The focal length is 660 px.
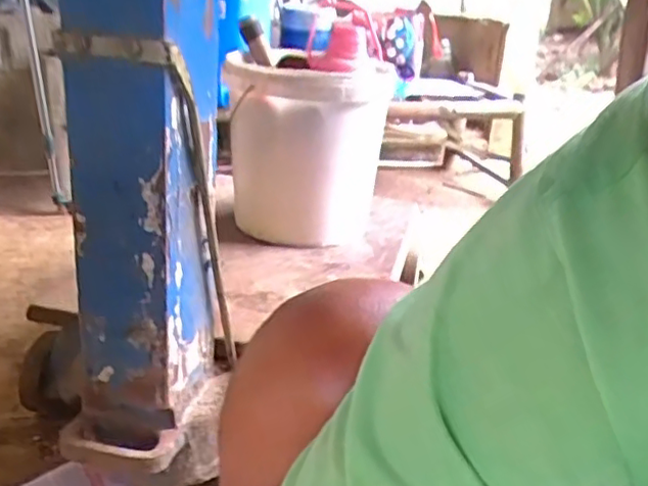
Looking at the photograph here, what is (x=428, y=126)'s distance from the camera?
2894mm

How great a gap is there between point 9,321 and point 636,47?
1.839 meters

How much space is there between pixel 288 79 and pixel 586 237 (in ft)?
2.963

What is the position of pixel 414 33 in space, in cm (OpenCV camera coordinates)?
(33.7, -78.4, 245.9)

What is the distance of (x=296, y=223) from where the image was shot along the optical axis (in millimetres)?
1190

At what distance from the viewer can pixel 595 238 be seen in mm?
199

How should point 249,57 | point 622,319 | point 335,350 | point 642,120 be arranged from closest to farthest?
1. point 622,319
2. point 642,120
3. point 335,350
4. point 249,57

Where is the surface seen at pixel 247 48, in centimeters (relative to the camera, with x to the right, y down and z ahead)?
(-14.6, -37.3, 126.2)

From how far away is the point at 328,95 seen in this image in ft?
3.508

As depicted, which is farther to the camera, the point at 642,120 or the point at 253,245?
the point at 253,245

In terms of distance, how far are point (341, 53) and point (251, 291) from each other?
1.583 feet

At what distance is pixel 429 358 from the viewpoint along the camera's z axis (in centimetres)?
23.1

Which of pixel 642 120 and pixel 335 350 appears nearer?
pixel 642 120

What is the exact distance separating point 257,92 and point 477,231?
891 mm

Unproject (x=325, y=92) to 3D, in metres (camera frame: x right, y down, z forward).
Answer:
(0.002, -0.243, 1.064)

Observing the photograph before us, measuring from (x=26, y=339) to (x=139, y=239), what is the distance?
0.697m

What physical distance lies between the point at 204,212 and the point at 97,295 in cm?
15.4

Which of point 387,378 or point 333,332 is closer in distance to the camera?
point 387,378

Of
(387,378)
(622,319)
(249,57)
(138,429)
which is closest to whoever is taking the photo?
(622,319)

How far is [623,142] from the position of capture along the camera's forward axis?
21.2 cm

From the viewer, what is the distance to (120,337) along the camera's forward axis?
708mm

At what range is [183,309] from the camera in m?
0.712

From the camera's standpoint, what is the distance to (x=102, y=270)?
0.698 metres
